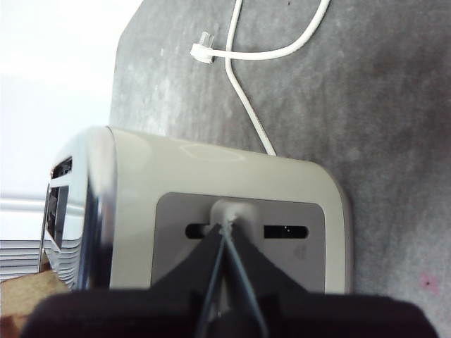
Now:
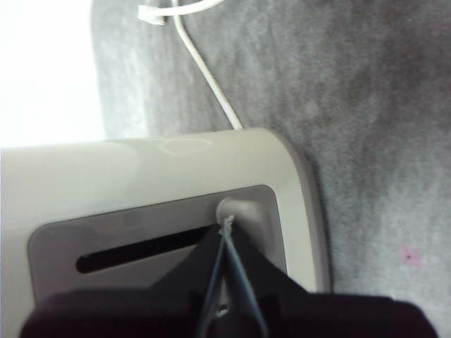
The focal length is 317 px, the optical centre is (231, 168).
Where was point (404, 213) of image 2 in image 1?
[428, 246]
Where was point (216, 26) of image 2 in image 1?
[268, 74]
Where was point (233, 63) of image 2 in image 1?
[279, 107]
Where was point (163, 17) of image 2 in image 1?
[212, 57]
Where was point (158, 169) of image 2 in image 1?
[243, 173]
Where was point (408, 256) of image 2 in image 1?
[427, 283]
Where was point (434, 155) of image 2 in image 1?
out of view
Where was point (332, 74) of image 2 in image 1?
[377, 129]
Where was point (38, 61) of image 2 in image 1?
[60, 69]
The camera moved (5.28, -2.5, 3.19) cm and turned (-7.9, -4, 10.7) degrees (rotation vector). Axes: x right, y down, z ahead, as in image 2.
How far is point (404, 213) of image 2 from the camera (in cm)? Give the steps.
Same point in image 1: (428, 246)
Lens distortion: small
Without the rotation = (428, 246) rotated by (7.9, 4, -10.7) degrees = (464, 163)
Disparity in x = 464 - 404 = 60 px
Pixels from centre = 464 - 231 = 233 px
Depth = (focal length * move right - pixels from centre * move ahead) / disparity = (317 * 5.28 - 233 * 3.19) / 60 = (1673.76 - 743.27) / 60 = 930.49 / 60 = 15.5 cm
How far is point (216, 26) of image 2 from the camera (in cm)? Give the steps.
Same point in image 1: (268, 74)
Lens distortion: small
Without the rotation = (268, 74) rotated by (7.9, 4, -10.7) degrees = (270, 15)
Disparity in x = 270 - 216 = 54 px
Pixels from centre = 270 - 231 = 39 px
Depth = (focal length * move right - pixels from centre * move ahead) / disparity = (317 * 5.28 - 39 * 3.19) / 54 = (1673.76 - 124.41) / 54 = 1549.35 / 54 = 28.7 cm
